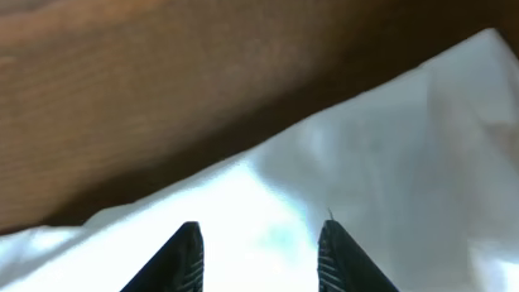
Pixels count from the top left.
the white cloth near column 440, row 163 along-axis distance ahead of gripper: 46 millimetres
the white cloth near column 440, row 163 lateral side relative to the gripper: right
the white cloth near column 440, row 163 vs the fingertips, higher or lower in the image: higher
